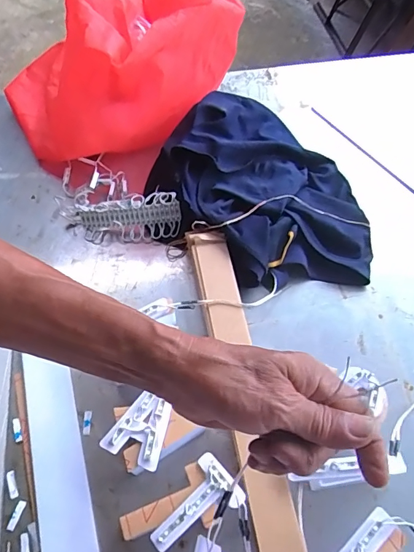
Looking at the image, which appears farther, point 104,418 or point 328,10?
point 328,10

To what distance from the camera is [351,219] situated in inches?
22.76

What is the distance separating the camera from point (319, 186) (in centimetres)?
61.4

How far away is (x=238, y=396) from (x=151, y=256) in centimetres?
34.9

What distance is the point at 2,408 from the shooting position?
0.454 m

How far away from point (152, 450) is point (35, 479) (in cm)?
12.8

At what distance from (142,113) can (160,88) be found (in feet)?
0.161

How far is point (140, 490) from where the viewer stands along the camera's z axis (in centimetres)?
42.3

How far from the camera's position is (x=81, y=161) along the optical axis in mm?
627

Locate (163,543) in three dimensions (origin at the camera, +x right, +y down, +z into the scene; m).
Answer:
(-0.037, 0.225, 0.359)

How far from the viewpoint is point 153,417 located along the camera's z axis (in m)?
0.412

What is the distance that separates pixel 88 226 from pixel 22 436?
27.2 cm

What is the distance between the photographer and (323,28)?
2477mm

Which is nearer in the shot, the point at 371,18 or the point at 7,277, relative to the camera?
the point at 7,277

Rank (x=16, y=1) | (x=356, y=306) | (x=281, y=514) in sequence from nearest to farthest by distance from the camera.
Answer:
(x=281, y=514), (x=356, y=306), (x=16, y=1)

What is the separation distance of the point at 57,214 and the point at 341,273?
393 millimetres

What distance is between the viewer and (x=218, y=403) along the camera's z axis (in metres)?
0.254

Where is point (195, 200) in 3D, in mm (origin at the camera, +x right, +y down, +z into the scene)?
(-16, -100, 551)

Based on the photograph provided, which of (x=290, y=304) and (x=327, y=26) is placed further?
(x=327, y=26)

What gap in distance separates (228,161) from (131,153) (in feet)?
0.568

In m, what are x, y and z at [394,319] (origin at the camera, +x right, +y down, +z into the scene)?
(0.228, 0.053, 0.516)

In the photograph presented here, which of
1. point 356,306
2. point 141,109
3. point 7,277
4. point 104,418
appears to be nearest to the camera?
point 7,277

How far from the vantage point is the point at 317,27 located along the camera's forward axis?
2474 mm
